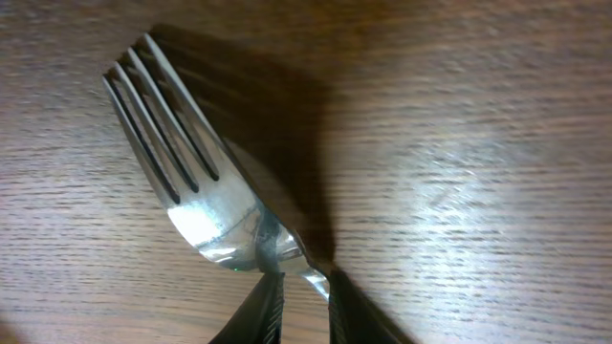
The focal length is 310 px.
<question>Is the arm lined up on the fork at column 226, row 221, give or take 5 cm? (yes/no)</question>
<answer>yes</answer>
